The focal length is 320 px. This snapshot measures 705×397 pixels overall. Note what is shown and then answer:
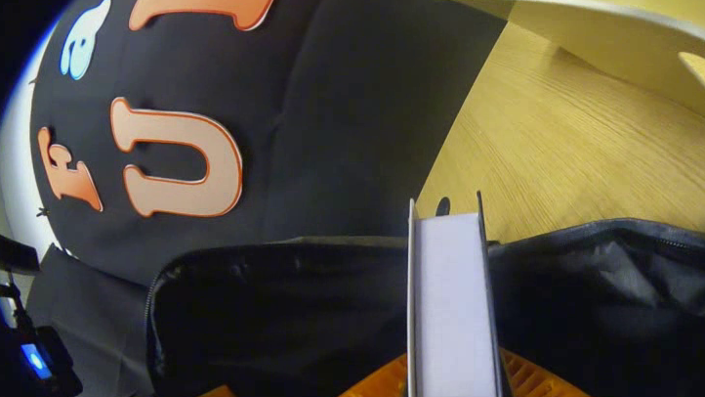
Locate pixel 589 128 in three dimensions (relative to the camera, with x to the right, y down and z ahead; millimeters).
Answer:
(222, -85, 234)

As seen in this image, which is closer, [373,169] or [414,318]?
[414,318]

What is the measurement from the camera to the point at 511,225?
330 mm

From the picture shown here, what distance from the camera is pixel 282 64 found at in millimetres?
470

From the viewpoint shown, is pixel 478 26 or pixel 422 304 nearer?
pixel 422 304

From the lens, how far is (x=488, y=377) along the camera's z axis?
9.1 centimetres

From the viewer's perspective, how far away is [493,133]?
1.362 feet

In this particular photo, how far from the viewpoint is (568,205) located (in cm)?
24.4

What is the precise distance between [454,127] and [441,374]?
54.4 centimetres

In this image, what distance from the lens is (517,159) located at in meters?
0.346

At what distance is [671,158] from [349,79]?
473 millimetres

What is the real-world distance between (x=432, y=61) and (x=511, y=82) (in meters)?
0.153

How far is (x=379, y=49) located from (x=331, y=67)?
3.33 inches

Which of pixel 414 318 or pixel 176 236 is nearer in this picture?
pixel 414 318

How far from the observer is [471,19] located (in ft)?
1.405

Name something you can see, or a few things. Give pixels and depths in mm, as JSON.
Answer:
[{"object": "book", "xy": [452, 372], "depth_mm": 98}]

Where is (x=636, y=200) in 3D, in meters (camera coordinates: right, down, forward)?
(0.216, -0.003, 0.169)

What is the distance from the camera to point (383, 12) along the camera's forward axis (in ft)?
1.377
